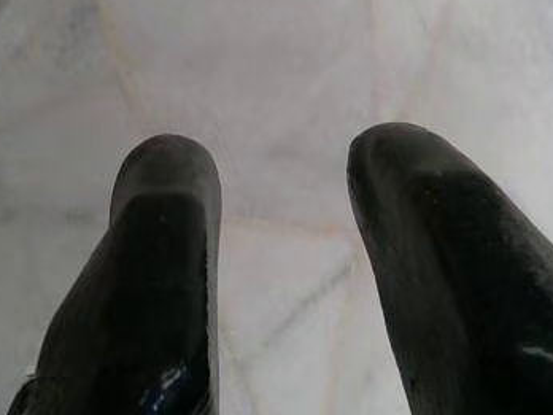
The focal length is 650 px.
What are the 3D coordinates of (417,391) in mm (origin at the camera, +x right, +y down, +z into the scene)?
(16, 22, 81)

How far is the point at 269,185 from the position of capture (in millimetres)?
645

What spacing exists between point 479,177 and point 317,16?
59.9cm

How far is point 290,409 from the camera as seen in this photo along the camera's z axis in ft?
2.151

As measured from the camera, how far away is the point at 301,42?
645 millimetres

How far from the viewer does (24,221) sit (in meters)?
0.634

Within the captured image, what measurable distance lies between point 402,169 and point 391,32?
601mm

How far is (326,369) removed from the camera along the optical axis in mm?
654

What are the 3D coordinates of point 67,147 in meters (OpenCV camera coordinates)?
(-0.213, -0.061, 0.634)

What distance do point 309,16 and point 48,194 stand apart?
322 mm

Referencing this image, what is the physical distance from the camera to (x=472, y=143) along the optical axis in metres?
0.657

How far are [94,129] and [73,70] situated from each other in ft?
0.213

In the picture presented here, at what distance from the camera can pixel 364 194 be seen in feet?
0.314

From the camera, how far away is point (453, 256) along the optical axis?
6.6 centimetres

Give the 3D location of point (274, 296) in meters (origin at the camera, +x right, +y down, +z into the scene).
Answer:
(-0.004, 0.087, 0.648)

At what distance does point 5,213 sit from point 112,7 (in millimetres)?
238

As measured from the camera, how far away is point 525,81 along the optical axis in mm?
661

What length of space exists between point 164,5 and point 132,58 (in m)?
0.064
